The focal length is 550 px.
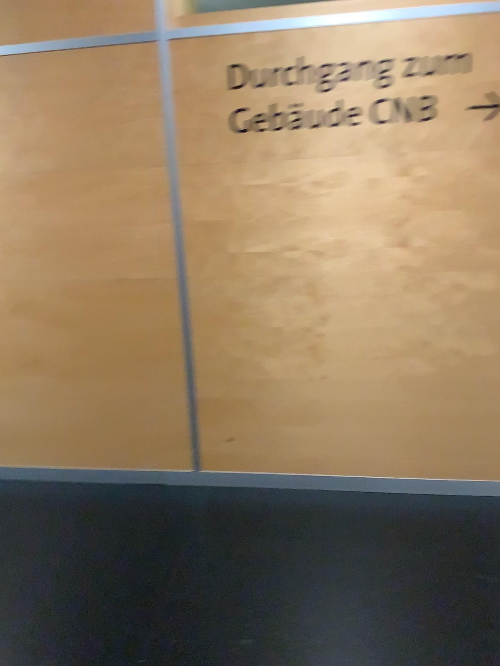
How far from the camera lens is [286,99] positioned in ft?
7.51

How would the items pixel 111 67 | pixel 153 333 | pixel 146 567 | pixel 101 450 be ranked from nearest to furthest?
pixel 146 567 → pixel 111 67 → pixel 153 333 → pixel 101 450

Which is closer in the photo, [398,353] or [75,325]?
[398,353]

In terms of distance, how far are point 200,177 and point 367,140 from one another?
73 cm

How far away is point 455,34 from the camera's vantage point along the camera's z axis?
7.06 feet

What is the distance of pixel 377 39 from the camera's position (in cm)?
219

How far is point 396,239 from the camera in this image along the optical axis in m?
2.38

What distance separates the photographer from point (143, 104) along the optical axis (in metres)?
2.37

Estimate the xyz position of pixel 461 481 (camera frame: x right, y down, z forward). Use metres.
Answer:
(1.01, 0.74, 2.63)

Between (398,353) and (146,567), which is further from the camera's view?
(398,353)

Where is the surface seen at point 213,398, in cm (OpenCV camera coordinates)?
(-17, 35, 268)

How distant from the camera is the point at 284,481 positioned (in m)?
2.75

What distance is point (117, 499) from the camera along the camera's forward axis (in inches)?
106

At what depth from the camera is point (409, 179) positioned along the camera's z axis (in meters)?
2.31

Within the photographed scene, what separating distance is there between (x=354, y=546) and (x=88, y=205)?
1881mm

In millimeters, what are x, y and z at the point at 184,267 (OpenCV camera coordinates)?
(-294, -265, 2531)

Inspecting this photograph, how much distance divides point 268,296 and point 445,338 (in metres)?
0.81

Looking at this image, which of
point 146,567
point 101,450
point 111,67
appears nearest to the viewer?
point 146,567

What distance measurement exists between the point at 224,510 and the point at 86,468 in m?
0.80

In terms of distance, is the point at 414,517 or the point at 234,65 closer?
the point at 234,65

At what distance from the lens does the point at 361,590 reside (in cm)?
202

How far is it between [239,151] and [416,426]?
1493 millimetres

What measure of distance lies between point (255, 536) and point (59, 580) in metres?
0.80
